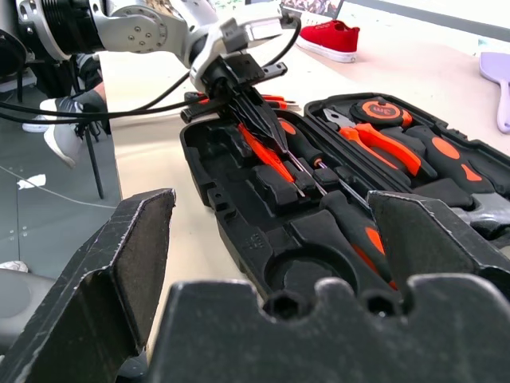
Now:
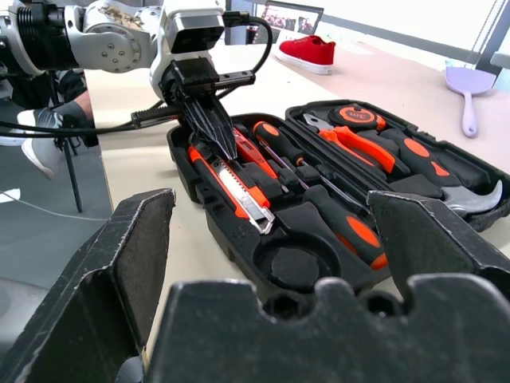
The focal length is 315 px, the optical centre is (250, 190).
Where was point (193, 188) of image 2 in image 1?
[205, 193]
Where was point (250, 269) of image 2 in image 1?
[260, 284]
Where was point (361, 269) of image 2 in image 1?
[378, 286]
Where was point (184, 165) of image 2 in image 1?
[196, 167]
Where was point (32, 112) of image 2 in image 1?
[53, 101]
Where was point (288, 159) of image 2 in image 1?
[306, 160]
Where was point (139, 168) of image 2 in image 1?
[151, 168]
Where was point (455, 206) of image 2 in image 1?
[486, 216]
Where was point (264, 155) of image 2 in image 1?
[279, 156]
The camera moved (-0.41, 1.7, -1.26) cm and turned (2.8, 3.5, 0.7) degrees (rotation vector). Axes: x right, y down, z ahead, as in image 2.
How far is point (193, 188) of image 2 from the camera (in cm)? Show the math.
Same point in image 1: (205, 193)
Lens distortion: small
With the camera's turn undone = (205, 193) rotated by (-2.8, -3.5, -0.7) degrees = (185, 209)
Disparity in y = 209 - 188 = 21 px
Pixels from centre = 209 - 190 = 19 px
Depth = (focal length * move down - pixels from centre * move ahead) / disparity = (315 * 1.7 - 19 * (-1.26)) / 21 = (535.5 - (-23.94)) / 21 = 559.44 / 21 = 26.6 cm
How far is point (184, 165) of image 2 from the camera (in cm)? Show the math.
Same point in image 1: (196, 167)
Lens distortion: small
With the camera's turn undone = (196, 167) rotated by (-2.8, -3.5, -0.7) degrees = (176, 183)
Disparity in y = 183 - 165 = 18 px
Pixels from centre = 183 - 190 = -7 px
Depth = (focal length * move down - pixels from centre * move ahead) / disparity = (315 * 1.7 - (-7) * (-1.26)) / 18 = (535.5 - 8.82) / 18 = 526.68 / 18 = 29.3 cm
